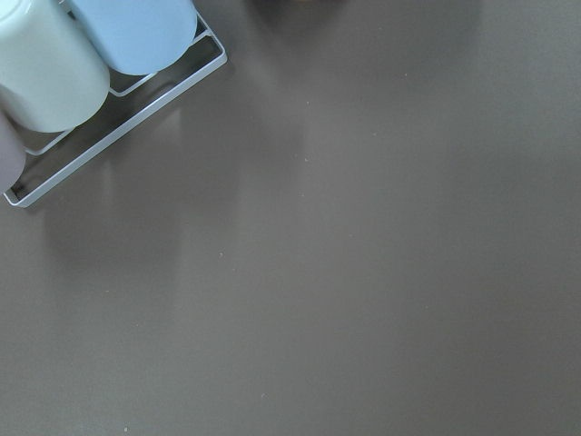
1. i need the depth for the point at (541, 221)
14.4 inches, roughly.
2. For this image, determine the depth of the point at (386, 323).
The depth is 14.1 inches.
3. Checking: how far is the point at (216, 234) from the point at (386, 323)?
Around 6.5 inches.
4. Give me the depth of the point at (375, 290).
The point at (375, 290) sits about 14.2 inches away.
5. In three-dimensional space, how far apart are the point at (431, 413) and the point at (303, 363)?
Best guess: 4.5 inches.
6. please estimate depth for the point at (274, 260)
Somewhere near 14.4 inches.
